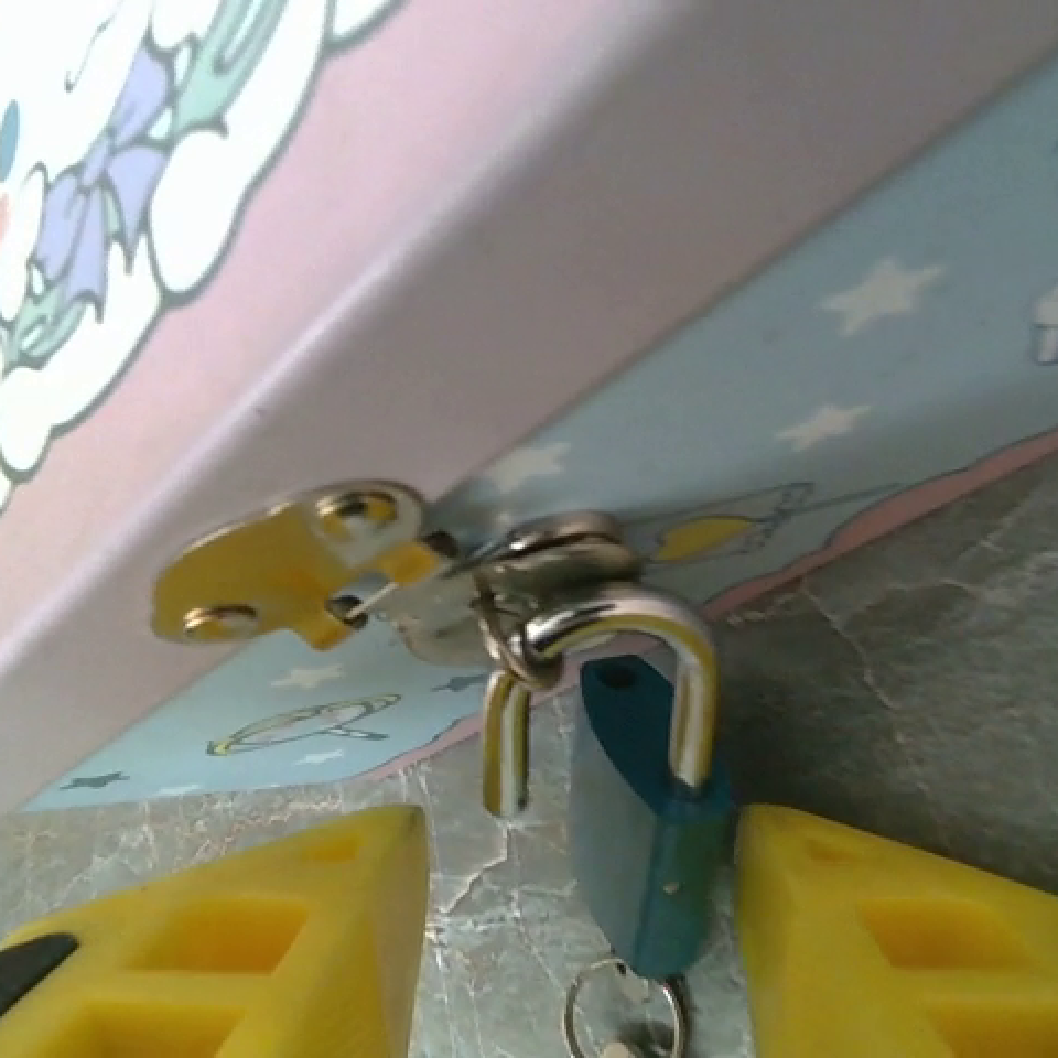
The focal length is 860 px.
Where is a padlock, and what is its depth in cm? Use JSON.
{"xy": [649, 827], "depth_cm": 8.5}
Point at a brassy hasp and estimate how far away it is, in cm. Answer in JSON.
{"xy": [287, 578], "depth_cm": 5.6}
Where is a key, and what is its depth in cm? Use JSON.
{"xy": [635, 1021], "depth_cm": 10.7}
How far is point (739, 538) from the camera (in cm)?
7.9
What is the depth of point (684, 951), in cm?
9.7
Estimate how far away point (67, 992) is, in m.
0.058
